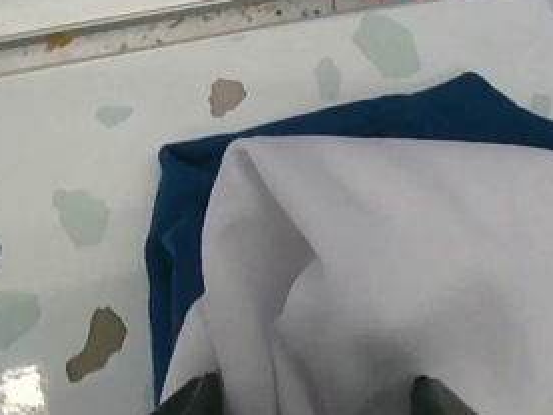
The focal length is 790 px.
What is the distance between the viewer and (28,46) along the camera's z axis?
0.20 meters

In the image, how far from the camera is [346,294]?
0.14 meters

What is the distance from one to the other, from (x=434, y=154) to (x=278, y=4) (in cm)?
8.6

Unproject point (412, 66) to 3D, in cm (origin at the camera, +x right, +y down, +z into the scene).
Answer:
(3.7, -3.8, 21.8)

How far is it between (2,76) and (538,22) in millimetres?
146

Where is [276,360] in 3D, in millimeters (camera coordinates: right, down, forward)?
(0, 28, 142)

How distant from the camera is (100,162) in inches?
7.83

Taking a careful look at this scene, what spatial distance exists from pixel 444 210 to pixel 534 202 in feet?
0.07

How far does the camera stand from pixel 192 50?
20.9 centimetres

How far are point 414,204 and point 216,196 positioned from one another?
38mm

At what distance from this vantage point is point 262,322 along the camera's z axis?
0.473 ft

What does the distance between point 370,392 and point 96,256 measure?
84mm

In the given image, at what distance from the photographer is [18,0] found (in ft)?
0.68

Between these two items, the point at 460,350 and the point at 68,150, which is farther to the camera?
the point at 68,150

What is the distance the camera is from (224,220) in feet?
0.49

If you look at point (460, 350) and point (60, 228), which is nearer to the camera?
point (460, 350)

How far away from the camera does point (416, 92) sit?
0.687ft

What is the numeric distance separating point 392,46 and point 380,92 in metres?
0.01

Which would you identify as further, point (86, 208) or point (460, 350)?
point (86, 208)

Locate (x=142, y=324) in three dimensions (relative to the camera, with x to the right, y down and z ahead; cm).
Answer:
(-3.3, 2.9, 19.4)

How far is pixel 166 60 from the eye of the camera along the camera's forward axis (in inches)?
8.15
